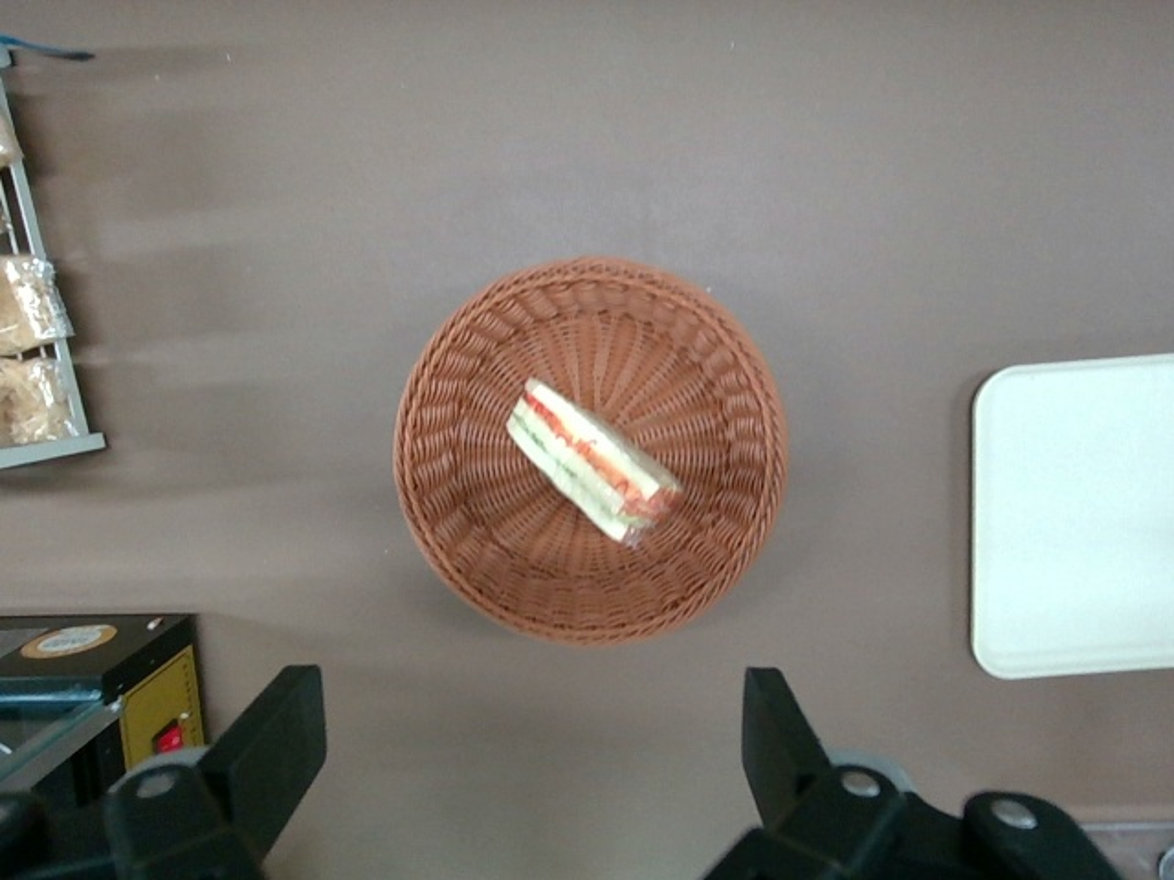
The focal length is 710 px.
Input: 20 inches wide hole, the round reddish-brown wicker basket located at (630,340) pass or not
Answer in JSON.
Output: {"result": true}
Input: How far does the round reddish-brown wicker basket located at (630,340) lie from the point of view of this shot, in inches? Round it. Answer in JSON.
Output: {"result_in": 22}
